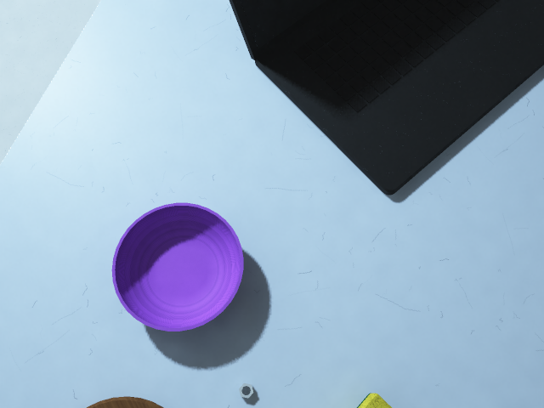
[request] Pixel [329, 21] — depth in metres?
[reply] 0.647 m.
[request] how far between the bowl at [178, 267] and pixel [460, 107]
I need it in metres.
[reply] 0.372 m.
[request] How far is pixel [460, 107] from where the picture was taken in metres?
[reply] 0.605 m.
